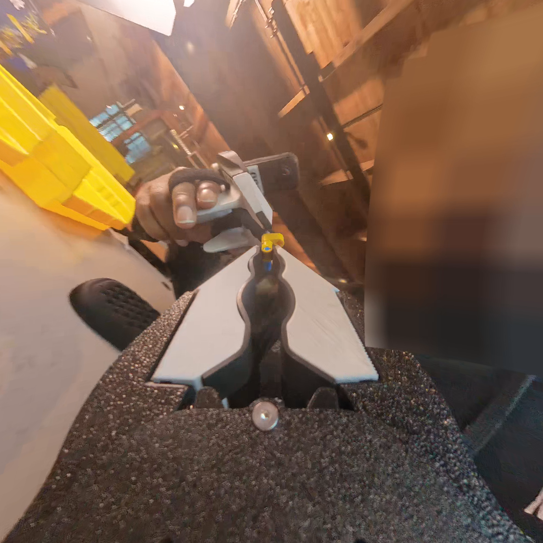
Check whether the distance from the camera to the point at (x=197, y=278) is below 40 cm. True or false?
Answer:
True.
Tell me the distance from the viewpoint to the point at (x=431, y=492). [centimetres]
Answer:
4.1 cm.
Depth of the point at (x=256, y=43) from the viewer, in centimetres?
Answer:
290.1 cm.
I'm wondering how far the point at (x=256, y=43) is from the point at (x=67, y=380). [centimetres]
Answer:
404.2 cm.
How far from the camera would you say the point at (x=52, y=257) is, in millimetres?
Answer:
276 mm.
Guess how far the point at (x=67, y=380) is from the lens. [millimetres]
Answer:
167 mm.
